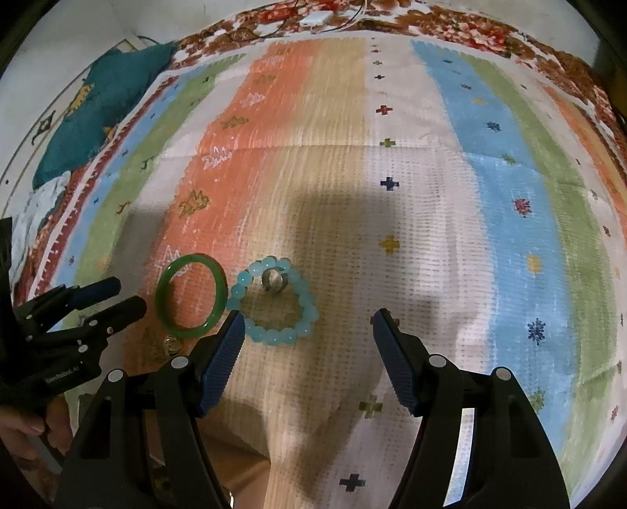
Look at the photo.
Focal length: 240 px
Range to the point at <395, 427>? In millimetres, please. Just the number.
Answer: 117
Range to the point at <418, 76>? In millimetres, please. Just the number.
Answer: 269
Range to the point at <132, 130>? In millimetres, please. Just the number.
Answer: 372
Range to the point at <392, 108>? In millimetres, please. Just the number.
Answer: 239
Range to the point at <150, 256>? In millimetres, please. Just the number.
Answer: 210
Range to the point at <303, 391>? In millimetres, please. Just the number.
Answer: 142
